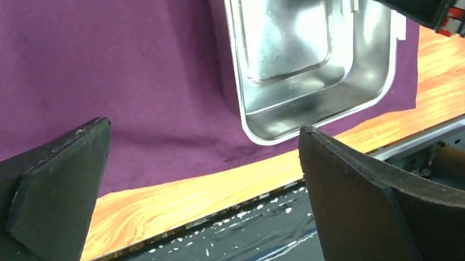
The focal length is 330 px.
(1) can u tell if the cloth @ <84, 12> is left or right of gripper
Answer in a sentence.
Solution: Relative to the gripper, the cloth @ <84, 12> is on the left.
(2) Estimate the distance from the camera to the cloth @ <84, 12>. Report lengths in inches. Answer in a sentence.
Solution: Relative to the camera, the cloth @ <84, 12> sits at a depth of 9.2 in.
